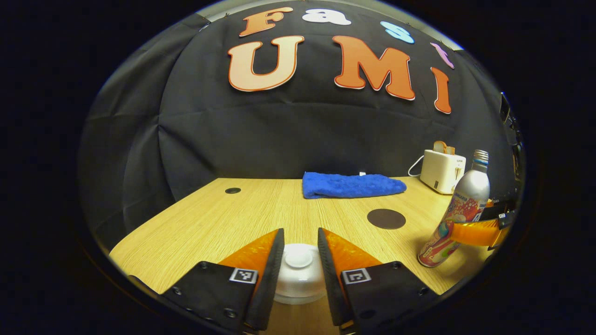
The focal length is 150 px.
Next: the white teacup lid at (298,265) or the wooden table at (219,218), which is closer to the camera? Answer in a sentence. From the camera's viewpoint, the closer of the white teacup lid at (298,265) and the wooden table at (219,218) is the white teacup lid.
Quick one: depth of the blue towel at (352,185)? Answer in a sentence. The blue towel at (352,185) has a depth from the camera of 43.2 cm.
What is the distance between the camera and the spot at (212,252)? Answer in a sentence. From the lens, the spot at (212,252) is about 18.3 cm away.
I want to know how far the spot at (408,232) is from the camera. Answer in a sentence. The spot at (408,232) appears at a camera distance of 20.7 cm.
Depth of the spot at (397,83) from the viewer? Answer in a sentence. The spot at (397,83) lies at roughly 38.2 cm from the camera.
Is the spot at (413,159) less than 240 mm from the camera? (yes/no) No.
